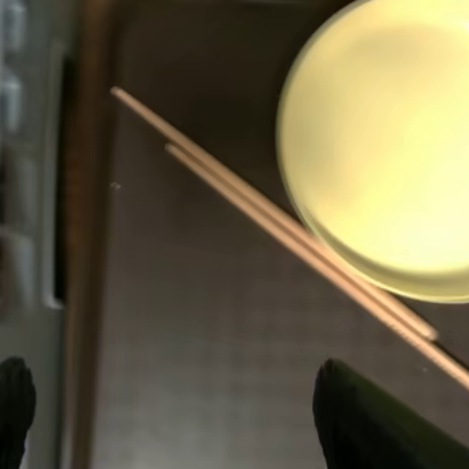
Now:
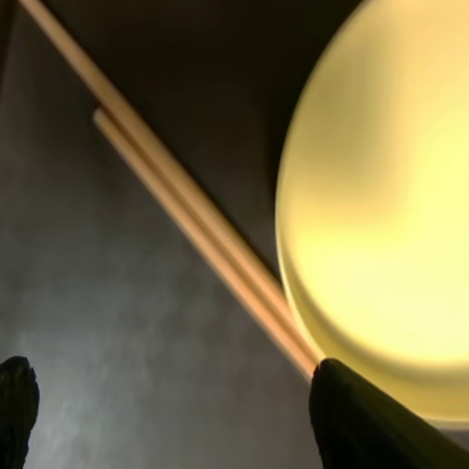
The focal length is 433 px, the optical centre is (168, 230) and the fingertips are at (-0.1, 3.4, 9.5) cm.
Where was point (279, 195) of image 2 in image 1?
[283, 171]
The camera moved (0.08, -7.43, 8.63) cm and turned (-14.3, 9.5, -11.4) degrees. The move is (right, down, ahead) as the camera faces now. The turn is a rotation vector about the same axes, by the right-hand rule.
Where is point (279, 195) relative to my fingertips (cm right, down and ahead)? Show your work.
Same point in image 1: (283, 171)
Lens distortion: small
Corrected for the turn = (283, 171) rotated by (14.3, -9.5, 11.4) degrees = (234, 77)
Parallax in y = 77 - 195 = -118 px
Pixels from centre = 77 - 230 = -153 px
Depth = (focal length * move down - pixels from centre * move ahead) / parallax = (433 * (-7.43) - (-153) * 8.63) / (-118) = (-3217.19 - (-1320.39)) / (-118) = -1896.8 / (-118) = 16.1 cm
Right of the camera = (x - centre x) * depth / focal length = (279 - 168) * 16.1 / 433 = 4.1 cm
Down from the camera = (y - centre y) * depth / focal length = (195 - 230) * 16.1 / 433 = -1.3 cm
Offset = (right, down, depth) - fingertips = (4.1, -1.3, 16.1) - (-0.1, 3.4, 9.5) = (4.2, -4.7, 6.6) cm
Would closing now pinch that exact spot? no
